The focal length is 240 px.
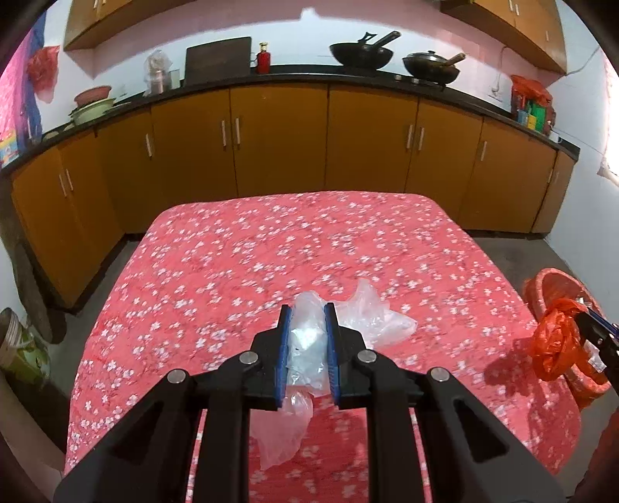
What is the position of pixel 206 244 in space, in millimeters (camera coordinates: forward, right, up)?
(317, -146, 11)

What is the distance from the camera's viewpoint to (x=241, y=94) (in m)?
0.742

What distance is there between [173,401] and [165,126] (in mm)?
1094

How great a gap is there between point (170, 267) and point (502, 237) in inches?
70.40

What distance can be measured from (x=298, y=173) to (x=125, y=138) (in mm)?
864

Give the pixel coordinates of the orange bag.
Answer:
[553,341]

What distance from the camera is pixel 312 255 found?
30.3 cm

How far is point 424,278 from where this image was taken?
26.9 cm

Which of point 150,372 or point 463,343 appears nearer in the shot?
point 150,372

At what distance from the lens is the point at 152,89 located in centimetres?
91.7

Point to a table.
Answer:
(240, 248)

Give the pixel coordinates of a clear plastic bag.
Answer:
[306,341]

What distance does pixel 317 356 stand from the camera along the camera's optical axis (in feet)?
0.302

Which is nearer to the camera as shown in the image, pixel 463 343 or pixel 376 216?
pixel 463 343

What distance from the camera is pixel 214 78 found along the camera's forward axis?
1.033 metres

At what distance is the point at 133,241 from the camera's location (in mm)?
1153

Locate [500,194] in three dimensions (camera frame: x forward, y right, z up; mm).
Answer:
(1019, 1099, 336)

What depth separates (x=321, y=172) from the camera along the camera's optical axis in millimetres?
966

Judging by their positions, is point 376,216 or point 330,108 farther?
point 330,108

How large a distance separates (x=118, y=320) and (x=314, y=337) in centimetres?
25.1
